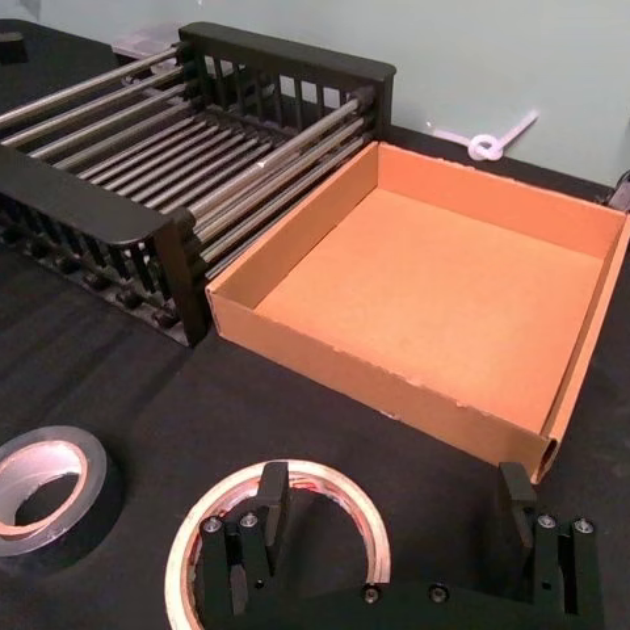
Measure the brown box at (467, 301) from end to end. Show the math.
Physical span ≈ 19.9 cm
Endpoints: (276, 225), (591, 351)
Apparent span = sqrt((591 - 276)^2 + (351 - 225)^2) = 339 px
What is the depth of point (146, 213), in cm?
25.4
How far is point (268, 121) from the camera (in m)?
0.473
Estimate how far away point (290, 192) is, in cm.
34.5
